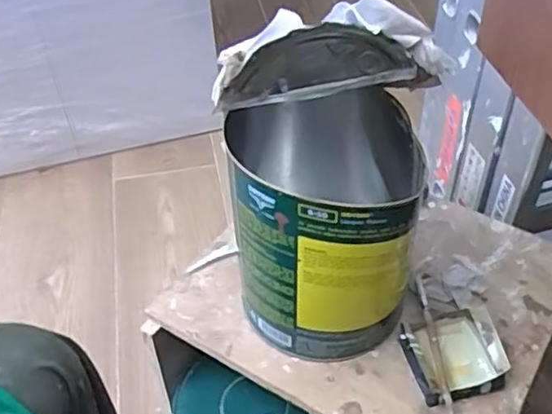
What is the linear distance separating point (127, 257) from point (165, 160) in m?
0.245

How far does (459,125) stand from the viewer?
0.780 m

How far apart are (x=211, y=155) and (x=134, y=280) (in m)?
0.322

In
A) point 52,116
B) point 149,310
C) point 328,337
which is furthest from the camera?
point 52,116

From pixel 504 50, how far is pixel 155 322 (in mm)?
405

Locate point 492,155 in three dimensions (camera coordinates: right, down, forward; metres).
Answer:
(0.252, -0.060, 0.721)

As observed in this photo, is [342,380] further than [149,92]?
No

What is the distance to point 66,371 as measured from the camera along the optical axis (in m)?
0.422

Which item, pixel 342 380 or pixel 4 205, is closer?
pixel 342 380

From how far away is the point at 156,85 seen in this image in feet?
3.869

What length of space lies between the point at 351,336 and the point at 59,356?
248 millimetres

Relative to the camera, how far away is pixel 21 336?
43.0 cm

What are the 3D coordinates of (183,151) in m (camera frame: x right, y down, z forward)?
(-0.182, -0.109, 1.254)

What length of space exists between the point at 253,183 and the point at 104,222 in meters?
0.732

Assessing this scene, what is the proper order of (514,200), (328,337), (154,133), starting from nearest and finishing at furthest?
(328,337), (514,200), (154,133)

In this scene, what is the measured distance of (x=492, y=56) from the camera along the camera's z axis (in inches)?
17.26

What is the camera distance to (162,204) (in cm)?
115.4

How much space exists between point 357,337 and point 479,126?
32.4 cm

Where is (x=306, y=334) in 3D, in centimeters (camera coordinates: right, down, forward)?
(2.8, 11.3, 55.5)

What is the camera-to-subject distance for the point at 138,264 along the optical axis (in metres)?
1.058

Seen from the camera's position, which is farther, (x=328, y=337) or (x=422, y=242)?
(x=422, y=242)

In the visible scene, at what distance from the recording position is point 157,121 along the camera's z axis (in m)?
1.228

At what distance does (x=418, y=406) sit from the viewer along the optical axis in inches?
21.34
